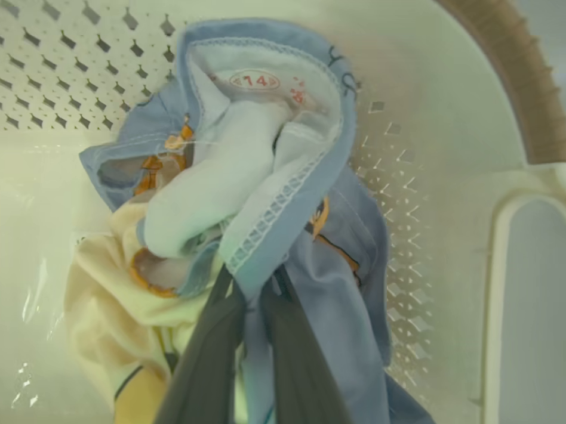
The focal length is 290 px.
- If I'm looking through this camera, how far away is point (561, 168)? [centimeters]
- 8.1 centimeters
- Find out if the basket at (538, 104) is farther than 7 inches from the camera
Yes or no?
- No
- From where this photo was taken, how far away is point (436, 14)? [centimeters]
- 7.9 centimeters
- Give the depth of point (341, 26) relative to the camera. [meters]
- 0.092 meters
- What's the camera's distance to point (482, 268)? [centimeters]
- 10.3 centimeters
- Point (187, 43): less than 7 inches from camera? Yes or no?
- Yes
